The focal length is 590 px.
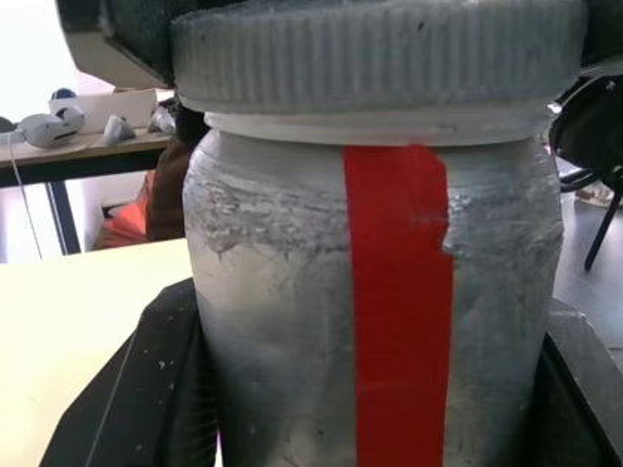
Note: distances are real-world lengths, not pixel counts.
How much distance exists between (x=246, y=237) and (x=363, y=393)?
0.021 metres

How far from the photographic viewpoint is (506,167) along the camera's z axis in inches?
2.41

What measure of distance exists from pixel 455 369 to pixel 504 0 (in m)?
0.038

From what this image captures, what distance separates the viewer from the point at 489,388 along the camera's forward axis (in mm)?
65

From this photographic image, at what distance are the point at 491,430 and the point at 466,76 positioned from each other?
0.131ft

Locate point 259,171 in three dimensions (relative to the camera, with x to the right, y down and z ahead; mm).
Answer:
(-6, -7, 62)

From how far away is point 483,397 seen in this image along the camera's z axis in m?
0.065

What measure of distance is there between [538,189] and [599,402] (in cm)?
2.4

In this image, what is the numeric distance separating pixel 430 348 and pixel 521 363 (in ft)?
0.040

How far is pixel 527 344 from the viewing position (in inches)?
2.58

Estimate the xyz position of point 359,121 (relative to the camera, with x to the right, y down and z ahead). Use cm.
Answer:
(0.5, -1.1, 5.8)

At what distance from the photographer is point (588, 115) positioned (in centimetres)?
29.4

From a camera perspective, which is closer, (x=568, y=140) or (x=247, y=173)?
(x=247, y=173)

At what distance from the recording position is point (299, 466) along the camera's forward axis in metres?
0.069

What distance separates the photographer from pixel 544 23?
0.058 metres

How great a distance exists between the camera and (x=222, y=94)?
61mm

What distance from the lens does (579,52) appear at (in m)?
0.063

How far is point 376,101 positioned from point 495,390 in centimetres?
3.5

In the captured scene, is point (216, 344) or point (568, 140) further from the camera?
point (568, 140)

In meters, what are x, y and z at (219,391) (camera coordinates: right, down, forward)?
(-0.012, 0.021, 0.075)

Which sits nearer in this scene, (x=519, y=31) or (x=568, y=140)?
(x=519, y=31)
